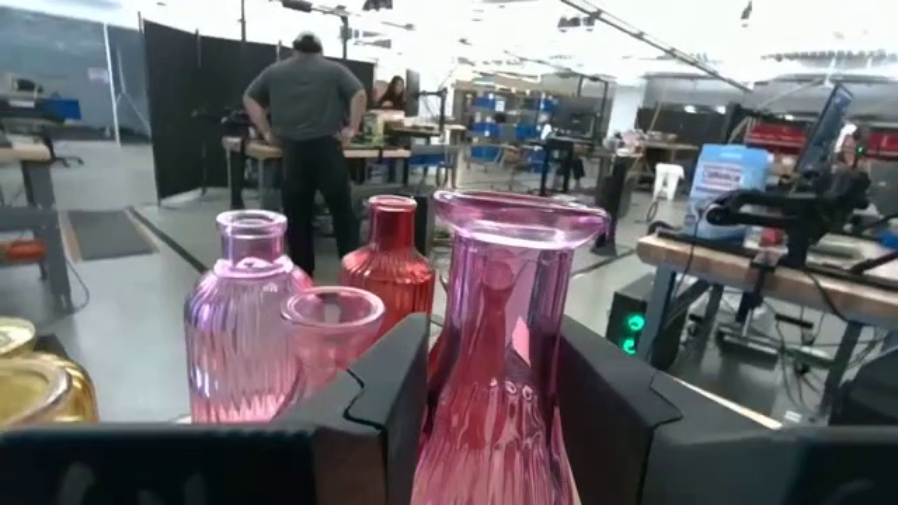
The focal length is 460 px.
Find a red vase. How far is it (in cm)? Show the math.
Location: (387, 268)
Opposite edges: (341, 275), (419, 254)
Size in pixels = √((419 − 341)² + (275 − 254)²) = 81 px
Actual size ≈ 4.9 cm
Depth = focal length × actual size ÷ size in pixels = 460 × 4.9 ÷ 81 = 27.8 cm
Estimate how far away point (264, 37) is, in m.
4.544
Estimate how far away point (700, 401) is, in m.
0.065
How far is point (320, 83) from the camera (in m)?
2.457
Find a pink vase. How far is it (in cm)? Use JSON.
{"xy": [334, 313], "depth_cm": 17.0}
